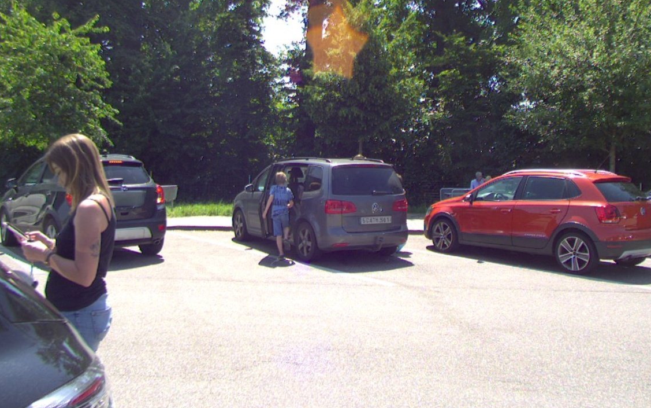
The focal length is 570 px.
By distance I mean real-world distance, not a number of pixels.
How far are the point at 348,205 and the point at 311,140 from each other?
20994 mm

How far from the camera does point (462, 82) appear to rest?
82.3 feet

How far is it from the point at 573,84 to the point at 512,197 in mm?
10554

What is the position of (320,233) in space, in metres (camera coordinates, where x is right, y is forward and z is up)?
(-0.08, 8.91, -0.43)

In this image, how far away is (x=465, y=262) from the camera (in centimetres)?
924

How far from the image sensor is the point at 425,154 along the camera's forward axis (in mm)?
25731

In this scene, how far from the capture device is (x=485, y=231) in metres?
9.77

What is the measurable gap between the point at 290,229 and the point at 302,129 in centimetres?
1730

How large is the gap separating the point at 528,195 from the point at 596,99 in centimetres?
964

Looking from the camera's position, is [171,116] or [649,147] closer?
[649,147]

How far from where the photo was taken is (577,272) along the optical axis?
8.48m

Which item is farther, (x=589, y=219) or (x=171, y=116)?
(x=171, y=116)

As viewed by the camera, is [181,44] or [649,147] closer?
[649,147]

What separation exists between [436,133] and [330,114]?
810 cm

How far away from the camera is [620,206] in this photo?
326 inches

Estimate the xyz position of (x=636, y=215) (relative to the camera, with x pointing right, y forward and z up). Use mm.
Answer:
(4379, 8380, -142)

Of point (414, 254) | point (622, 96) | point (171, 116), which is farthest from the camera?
point (171, 116)

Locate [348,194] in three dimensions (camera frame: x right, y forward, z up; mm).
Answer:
(342, 8797, 139)

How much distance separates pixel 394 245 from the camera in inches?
385

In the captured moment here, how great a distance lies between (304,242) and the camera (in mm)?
9330

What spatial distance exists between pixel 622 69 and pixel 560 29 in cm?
252

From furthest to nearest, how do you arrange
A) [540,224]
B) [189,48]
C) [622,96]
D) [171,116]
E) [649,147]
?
1. [189,48]
2. [171,116]
3. [649,147]
4. [622,96]
5. [540,224]

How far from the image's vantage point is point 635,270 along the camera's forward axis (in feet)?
28.4
